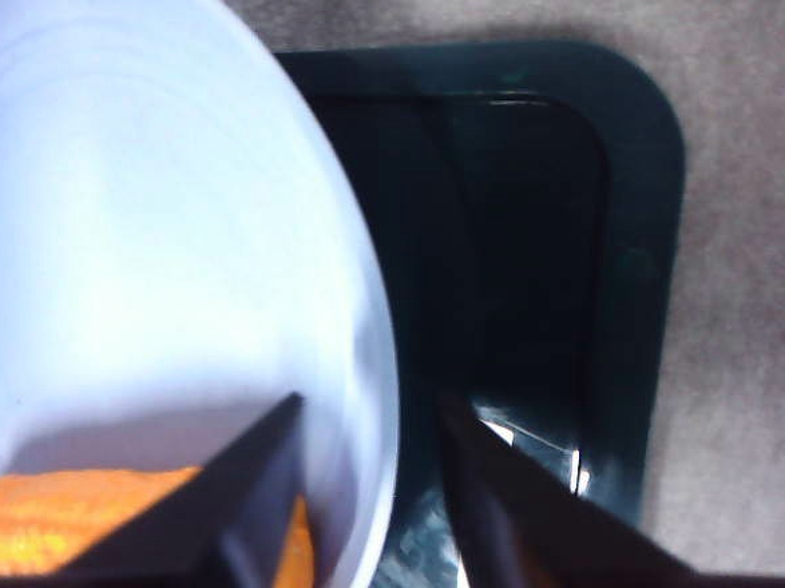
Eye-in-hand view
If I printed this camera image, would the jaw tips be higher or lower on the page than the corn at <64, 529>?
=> higher
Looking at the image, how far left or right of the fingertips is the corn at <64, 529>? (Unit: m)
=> 0.068 to the left
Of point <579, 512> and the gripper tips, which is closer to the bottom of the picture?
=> point <579, 512>
